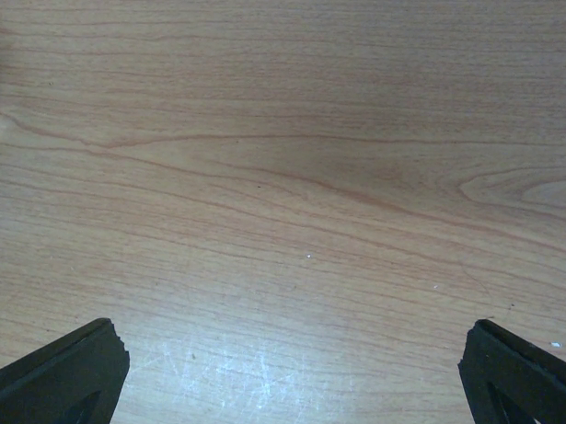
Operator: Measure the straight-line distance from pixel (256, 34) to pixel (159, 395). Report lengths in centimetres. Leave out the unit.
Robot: 18.2
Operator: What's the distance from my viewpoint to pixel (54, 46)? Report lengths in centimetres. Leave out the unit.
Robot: 17.7
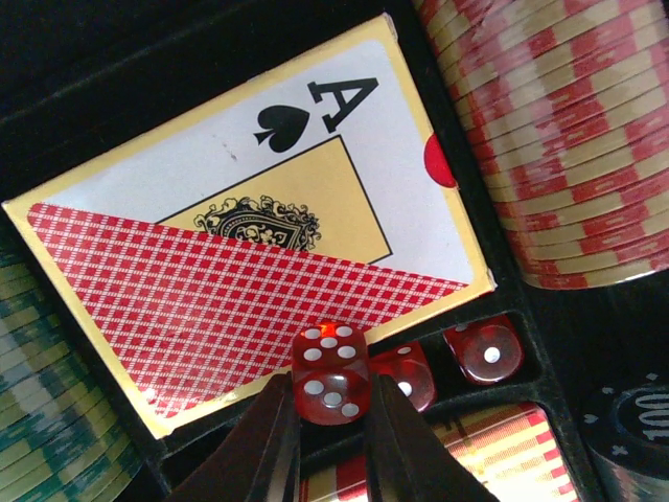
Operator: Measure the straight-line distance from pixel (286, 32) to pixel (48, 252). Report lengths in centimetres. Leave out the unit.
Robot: 6.9
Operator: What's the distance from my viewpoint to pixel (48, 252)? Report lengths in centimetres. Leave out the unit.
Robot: 8.7
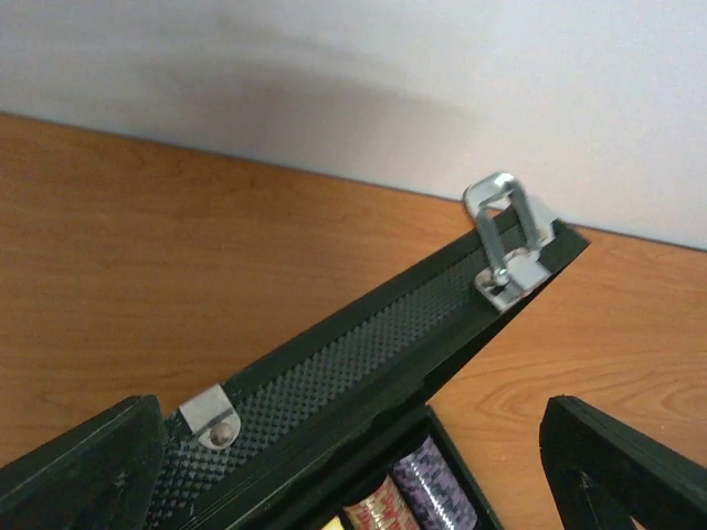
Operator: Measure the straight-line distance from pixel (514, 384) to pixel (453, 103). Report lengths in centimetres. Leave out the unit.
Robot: 26.0
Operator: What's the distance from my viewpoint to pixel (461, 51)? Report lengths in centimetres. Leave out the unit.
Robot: 27.6
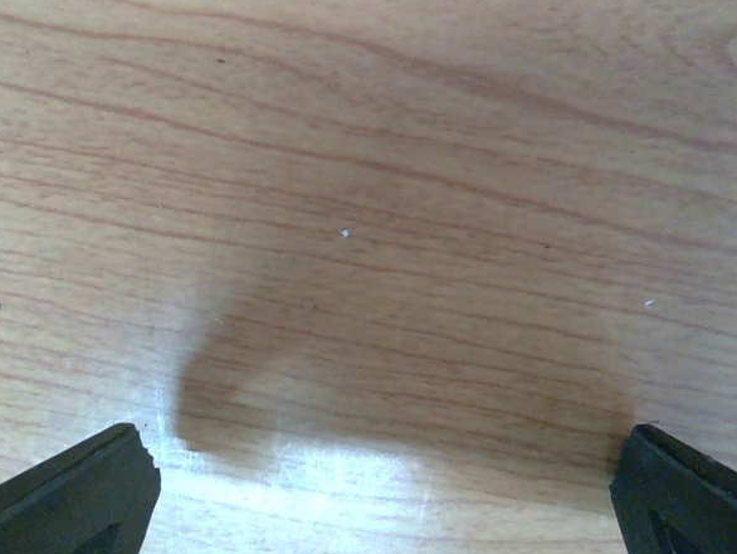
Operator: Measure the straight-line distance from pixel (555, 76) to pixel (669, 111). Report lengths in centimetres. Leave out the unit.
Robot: 2.1
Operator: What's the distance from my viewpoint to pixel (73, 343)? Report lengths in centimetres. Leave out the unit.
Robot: 10.5
